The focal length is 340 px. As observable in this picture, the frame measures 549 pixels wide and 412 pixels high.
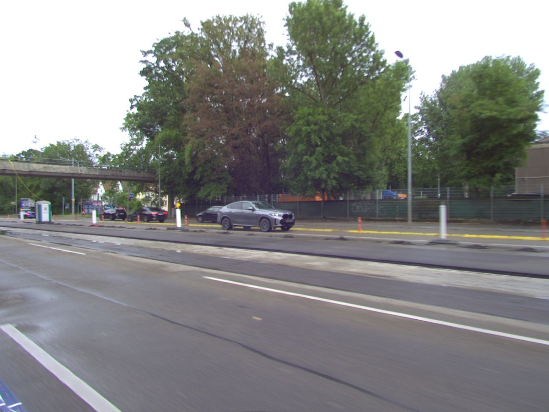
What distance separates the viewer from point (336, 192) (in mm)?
30699

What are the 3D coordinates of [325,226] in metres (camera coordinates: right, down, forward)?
(3.71, 1.44, 25.57)

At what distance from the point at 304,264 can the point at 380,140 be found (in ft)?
82.1

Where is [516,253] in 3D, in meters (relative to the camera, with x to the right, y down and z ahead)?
(6.45, 1.22, 9.46)

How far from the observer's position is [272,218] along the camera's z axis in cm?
1875

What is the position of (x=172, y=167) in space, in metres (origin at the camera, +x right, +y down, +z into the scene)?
(-11.69, -4.31, 38.53)

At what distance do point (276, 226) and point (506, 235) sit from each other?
1091 centimetres

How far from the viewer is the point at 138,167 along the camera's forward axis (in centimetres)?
5148

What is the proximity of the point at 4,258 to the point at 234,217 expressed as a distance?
10.6 metres

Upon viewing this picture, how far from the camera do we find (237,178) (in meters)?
42.4

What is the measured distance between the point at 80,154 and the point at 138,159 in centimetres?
2703

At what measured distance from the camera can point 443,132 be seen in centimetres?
7416

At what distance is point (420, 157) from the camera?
7571 centimetres

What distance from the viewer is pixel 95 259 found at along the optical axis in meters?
11.1

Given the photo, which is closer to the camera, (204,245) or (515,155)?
(204,245)

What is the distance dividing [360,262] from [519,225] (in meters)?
17.0

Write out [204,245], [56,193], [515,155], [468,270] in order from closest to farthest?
[468,270] → [204,245] → [515,155] → [56,193]

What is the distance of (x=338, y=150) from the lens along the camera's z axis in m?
27.3

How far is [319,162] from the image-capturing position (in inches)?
1084

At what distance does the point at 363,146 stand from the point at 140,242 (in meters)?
18.6

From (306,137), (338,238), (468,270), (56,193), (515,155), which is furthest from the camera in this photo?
(56,193)

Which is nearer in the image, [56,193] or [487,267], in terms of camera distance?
[487,267]

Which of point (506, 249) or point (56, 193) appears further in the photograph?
point (56, 193)
